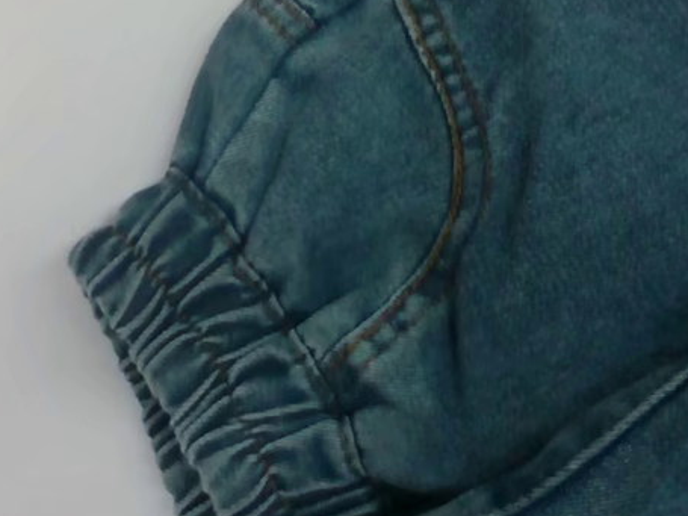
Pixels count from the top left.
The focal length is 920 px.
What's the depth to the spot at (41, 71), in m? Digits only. 0.278
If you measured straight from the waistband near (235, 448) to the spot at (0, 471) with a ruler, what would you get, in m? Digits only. 0.076
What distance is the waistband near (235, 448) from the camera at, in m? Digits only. 0.241
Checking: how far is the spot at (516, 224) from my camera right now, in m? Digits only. 0.247
